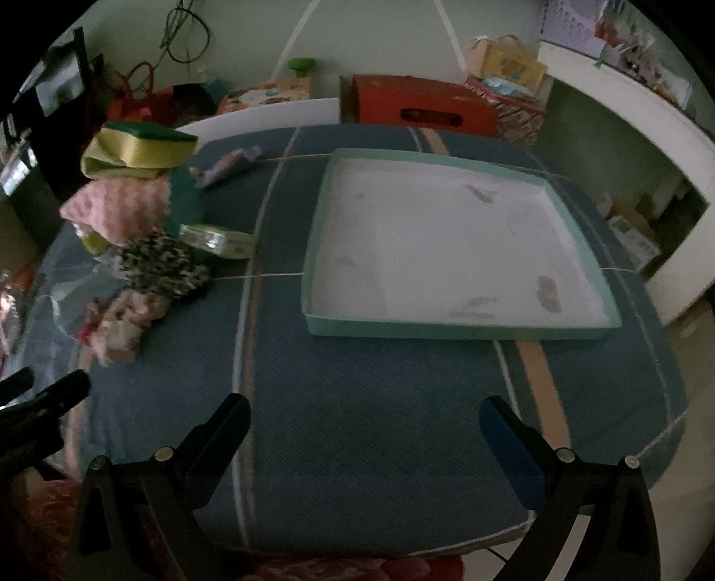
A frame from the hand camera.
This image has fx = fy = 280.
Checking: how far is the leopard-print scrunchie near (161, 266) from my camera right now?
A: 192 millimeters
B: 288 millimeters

A

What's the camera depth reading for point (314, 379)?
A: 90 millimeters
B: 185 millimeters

B

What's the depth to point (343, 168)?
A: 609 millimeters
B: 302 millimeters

B

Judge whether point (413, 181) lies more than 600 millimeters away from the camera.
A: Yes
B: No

B

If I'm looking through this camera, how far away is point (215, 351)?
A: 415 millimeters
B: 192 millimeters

B

